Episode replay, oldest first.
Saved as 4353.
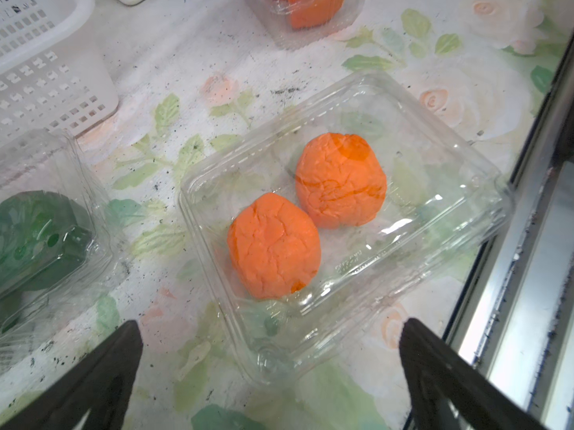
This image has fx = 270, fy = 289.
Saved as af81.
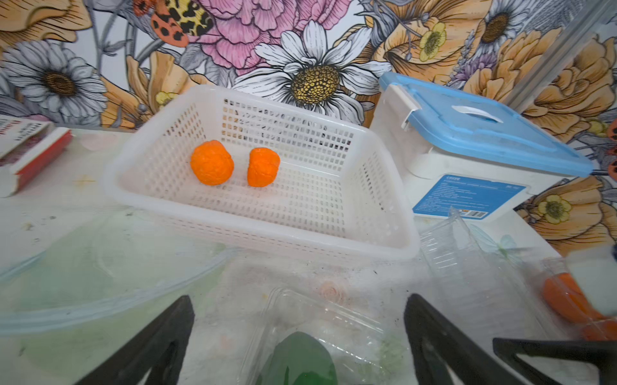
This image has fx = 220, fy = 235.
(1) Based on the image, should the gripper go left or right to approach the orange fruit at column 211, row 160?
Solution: Left.
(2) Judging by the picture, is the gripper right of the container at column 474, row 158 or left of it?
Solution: Left.
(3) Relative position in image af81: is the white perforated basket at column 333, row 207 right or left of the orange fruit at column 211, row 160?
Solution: Right.
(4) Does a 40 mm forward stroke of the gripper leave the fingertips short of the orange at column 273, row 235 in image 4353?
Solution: Yep.
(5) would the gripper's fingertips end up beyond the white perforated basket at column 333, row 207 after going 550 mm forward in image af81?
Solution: Yep.
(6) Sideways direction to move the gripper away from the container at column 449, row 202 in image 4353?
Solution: Left.
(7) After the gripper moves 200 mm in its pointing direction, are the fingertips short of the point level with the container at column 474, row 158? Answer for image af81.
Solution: Yep.
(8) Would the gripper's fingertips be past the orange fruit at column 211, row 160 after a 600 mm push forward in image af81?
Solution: Yep.
